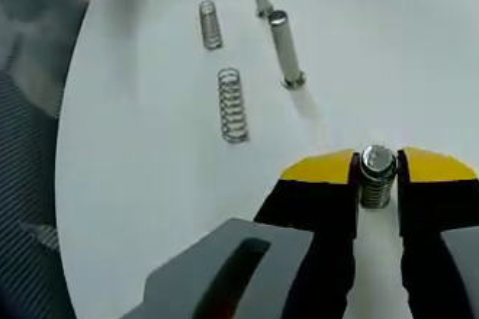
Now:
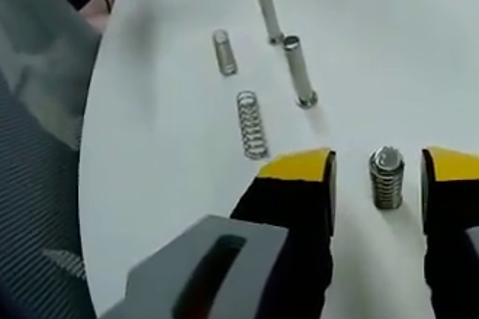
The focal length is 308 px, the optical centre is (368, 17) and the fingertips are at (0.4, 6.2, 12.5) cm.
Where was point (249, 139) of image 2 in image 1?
[229, 121]
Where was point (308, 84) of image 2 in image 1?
[295, 64]
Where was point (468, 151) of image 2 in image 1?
[444, 152]
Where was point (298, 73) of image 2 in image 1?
[285, 50]
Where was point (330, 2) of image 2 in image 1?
out of view
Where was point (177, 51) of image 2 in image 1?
[162, 21]
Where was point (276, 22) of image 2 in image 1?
out of view
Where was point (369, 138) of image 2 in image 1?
[354, 125]
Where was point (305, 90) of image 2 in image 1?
[292, 70]
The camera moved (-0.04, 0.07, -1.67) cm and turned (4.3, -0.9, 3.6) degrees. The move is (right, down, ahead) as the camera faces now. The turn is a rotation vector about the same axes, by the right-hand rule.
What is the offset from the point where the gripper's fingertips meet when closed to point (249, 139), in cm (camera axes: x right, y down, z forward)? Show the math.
Match in image 1: (229, 121)
Lens distortion: too large to triangulate
Depth by eye ≈ 19.0 cm
Right of the camera ≈ -8.2 cm
Down from the camera ≈ 8.5 cm
Offset = (right, down, depth) - fingertips = (-8.2, 8.5, 19.0) - (0.4, 6.2, 12.5) = (-8.6, 2.3, 6.5) cm
Between the fingers? no
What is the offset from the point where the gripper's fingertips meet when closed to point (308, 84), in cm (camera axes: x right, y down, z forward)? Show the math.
Match in image 1: (295, 64)
Lens distortion: small
With the camera's turn undone = (295, 64) rotated by (-4.3, 0.9, -3.6) degrees = (303, 92)
Parallax in y = 92 - 84 = 8 px, too small to triangulate
Depth by eye ≈ 20.9 cm
Right of the camera ≈ -4.2 cm
Down from the camera ≈ 4.7 cm
Offset = (right, down, depth) - fingertips = (-4.2, 4.7, 20.9) - (0.4, 6.2, 12.5) = (-4.6, -1.5, 8.4) cm
Between the fingers? no
